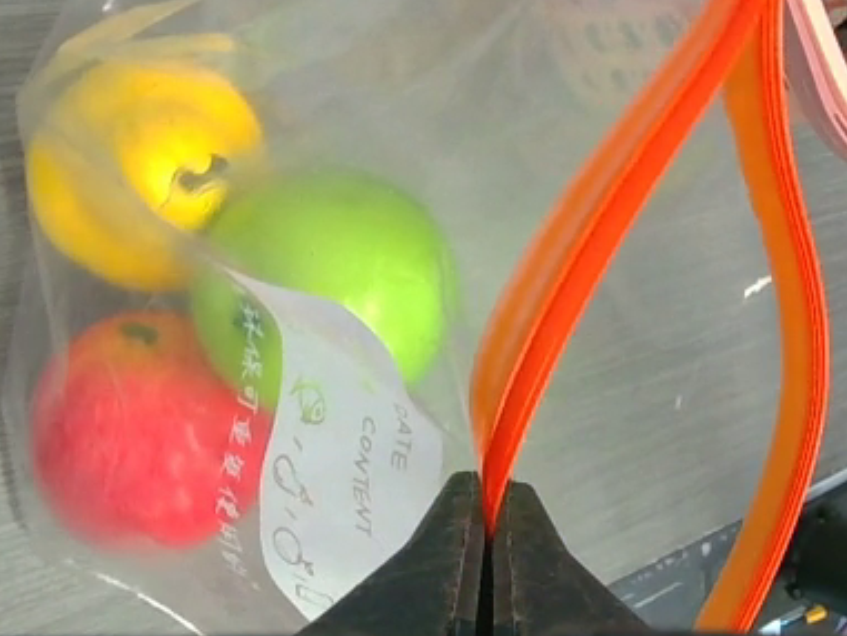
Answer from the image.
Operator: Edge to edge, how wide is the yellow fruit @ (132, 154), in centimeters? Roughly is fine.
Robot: 7 cm
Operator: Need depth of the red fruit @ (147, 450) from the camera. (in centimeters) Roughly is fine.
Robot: 29 cm
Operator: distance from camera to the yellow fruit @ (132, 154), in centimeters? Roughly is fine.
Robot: 28 cm
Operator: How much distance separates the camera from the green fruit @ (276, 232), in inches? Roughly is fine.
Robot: 11 in
